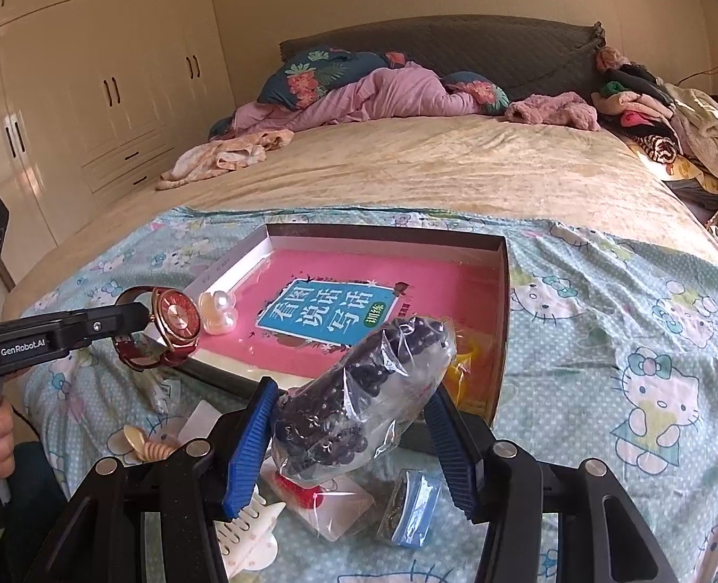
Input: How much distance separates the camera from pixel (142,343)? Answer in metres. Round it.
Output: 0.18 m
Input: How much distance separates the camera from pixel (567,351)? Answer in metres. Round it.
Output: 0.23 m
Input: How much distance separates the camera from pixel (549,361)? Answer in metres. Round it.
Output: 0.22 m
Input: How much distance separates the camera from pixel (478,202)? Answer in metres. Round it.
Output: 0.48 m
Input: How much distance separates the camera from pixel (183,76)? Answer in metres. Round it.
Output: 1.94 m
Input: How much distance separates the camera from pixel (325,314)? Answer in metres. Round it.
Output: 0.30 m
